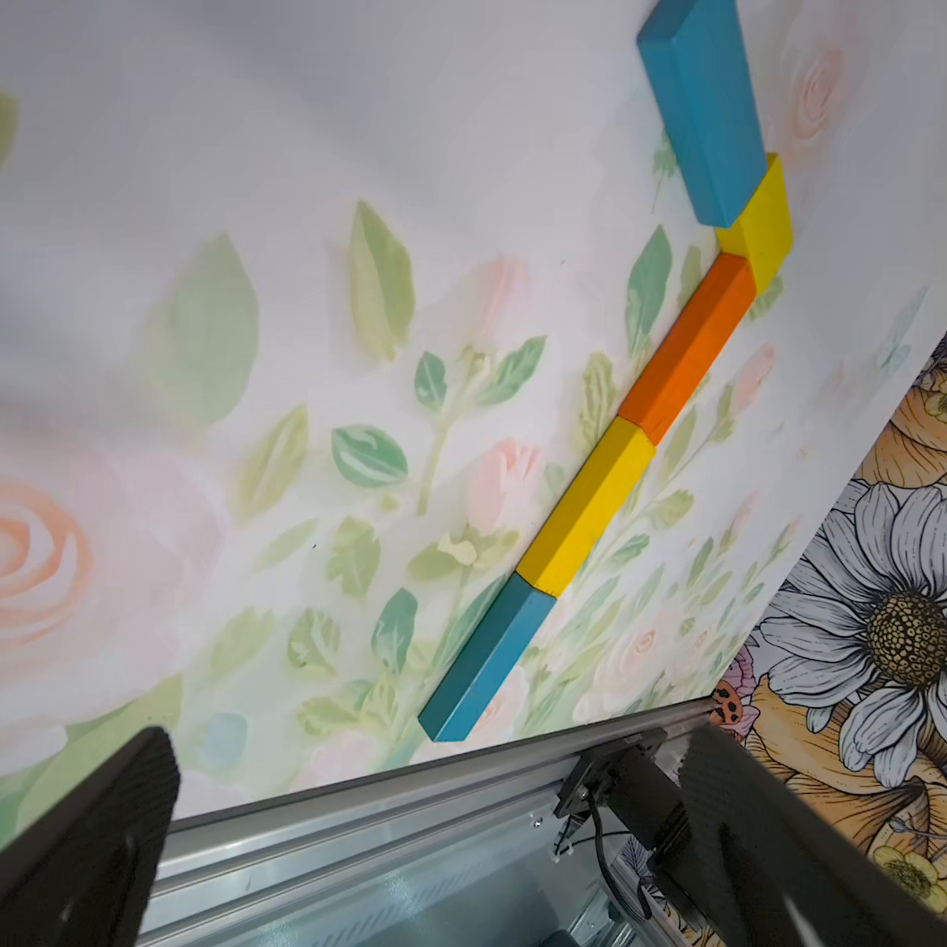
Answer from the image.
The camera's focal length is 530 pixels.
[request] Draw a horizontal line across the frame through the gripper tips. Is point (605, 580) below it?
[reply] No
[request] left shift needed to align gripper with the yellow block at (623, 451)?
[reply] No
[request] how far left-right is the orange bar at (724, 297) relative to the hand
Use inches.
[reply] 5.3 inches right
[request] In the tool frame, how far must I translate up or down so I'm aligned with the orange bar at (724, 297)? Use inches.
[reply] 1.5 inches up
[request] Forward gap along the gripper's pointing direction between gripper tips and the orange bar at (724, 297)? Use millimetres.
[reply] 191 millimetres
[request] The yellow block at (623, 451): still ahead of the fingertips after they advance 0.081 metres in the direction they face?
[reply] Yes
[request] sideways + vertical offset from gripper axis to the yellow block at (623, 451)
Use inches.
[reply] 3.5 inches right, 0.9 inches down
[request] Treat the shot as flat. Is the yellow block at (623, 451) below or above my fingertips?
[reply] Above
